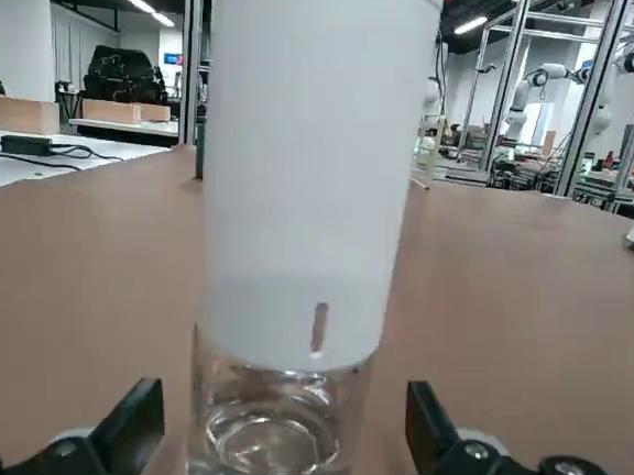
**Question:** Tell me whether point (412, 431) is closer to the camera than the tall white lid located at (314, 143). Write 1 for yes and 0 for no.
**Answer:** 0

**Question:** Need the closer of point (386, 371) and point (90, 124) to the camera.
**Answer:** Point (386, 371)

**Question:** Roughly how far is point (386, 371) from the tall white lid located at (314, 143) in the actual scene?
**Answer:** About 0.184 metres

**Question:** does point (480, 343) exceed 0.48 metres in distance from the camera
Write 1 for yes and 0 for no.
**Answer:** 0

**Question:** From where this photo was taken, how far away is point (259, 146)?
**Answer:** About 0.104 metres

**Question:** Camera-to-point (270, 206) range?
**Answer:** About 0.107 metres

